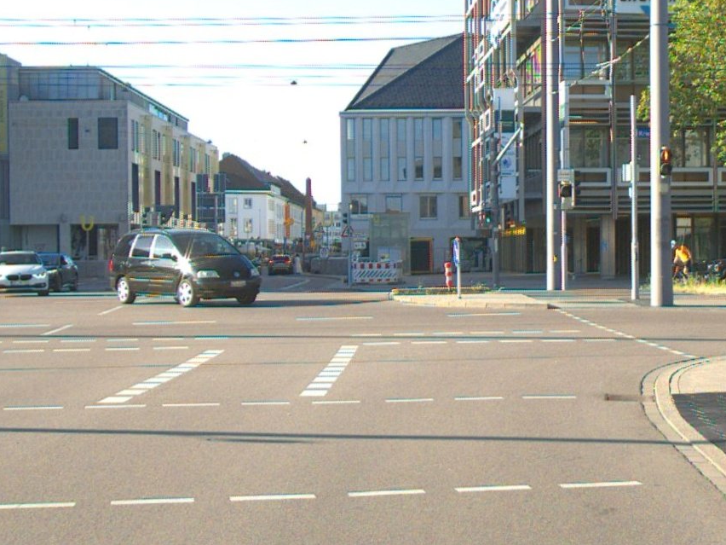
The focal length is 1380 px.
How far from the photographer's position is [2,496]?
8.55 meters

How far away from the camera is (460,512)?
309 inches

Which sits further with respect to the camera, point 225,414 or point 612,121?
point 612,121

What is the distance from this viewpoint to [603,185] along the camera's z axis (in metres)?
65.3

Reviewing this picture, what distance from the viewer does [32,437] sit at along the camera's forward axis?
36.6ft

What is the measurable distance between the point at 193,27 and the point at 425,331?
45.5 ft

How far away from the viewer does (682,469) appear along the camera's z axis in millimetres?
9272

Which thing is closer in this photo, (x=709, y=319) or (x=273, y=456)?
(x=273, y=456)

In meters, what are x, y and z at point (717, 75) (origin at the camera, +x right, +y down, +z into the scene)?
(15.66, -8.29, 59.57)

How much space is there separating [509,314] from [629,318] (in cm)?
259

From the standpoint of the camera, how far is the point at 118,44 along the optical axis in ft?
123

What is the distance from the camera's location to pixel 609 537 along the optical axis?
23.6ft

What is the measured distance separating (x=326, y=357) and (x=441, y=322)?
6.99 meters

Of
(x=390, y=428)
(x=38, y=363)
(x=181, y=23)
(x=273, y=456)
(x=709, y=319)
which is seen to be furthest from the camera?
(x=181, y=23)

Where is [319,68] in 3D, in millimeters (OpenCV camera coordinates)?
(-1073, -4844, 34483)

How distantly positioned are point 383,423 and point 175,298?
20792mm

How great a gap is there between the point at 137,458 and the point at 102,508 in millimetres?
1815

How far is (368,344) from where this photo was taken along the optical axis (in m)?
20.8

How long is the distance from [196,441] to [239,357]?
8175 mm

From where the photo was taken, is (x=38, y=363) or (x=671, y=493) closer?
(x=671, y=493)

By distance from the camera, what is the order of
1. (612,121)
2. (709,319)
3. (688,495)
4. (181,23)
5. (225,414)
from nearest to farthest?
(688,495) < (225,414) < (709,319) < (181,23) < (612,121)

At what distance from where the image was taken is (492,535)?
7.27 meters

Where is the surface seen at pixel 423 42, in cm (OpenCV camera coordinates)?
(165, -601, 3769)
